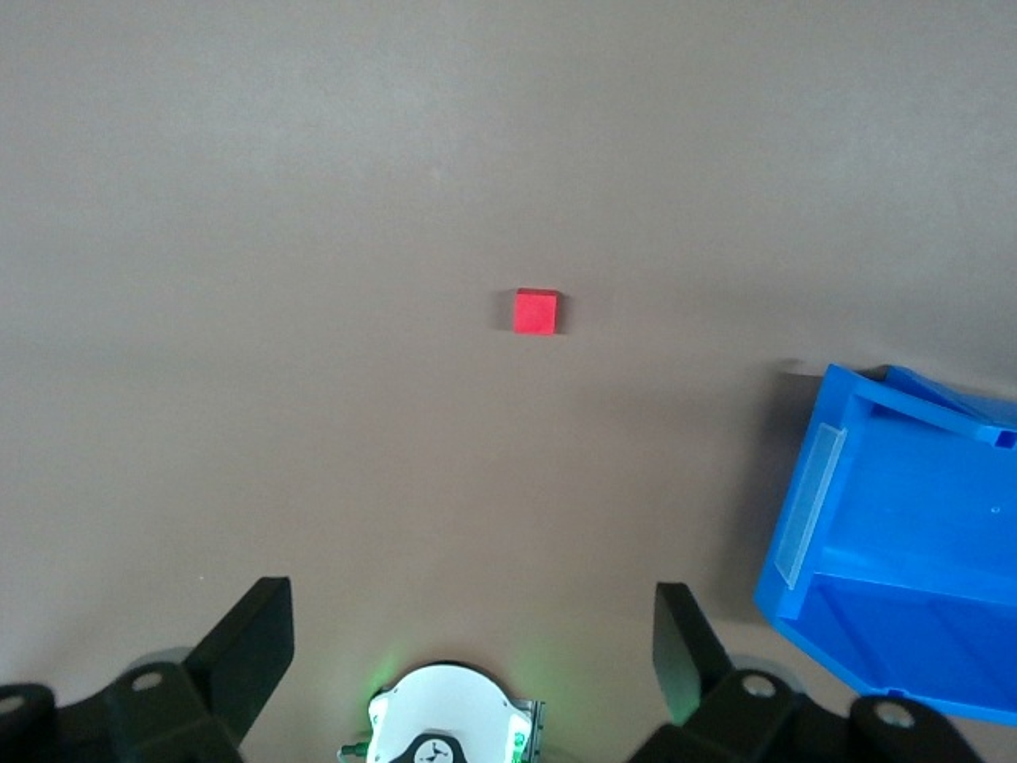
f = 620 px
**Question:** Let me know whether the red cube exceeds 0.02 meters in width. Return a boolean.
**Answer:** True

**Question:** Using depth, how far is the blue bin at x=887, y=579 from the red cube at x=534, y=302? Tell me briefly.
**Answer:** roughly 0.443 meters

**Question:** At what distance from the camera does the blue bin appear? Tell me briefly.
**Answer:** About 0.602 meters from the camera.

